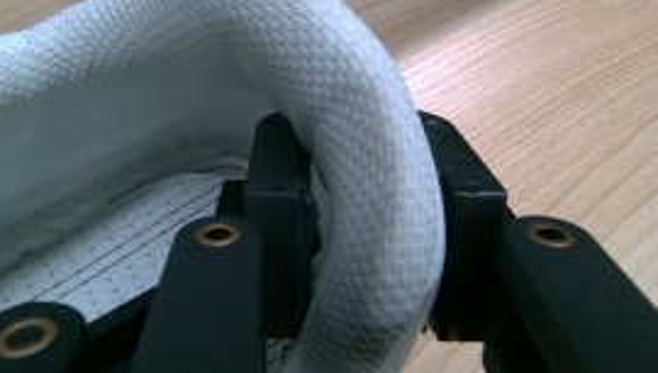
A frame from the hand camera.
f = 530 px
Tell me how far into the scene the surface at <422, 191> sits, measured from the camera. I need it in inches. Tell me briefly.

The z-distance from the camera to the surface at <422, 191> is 3.0 in.

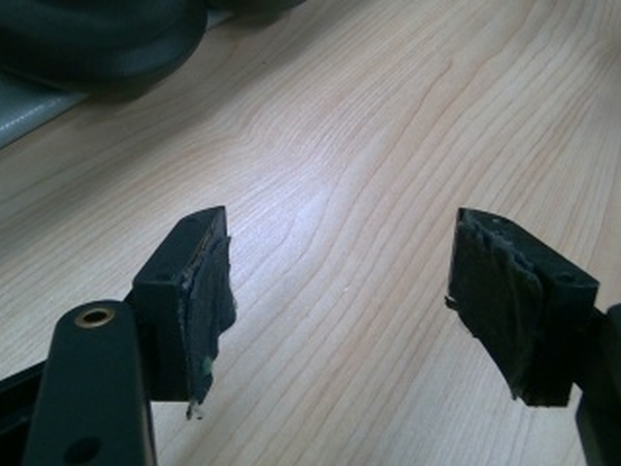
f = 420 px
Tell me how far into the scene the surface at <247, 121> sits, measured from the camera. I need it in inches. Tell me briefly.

The z-distance from the camera to the surface at <247, 121> is 7.8 in.

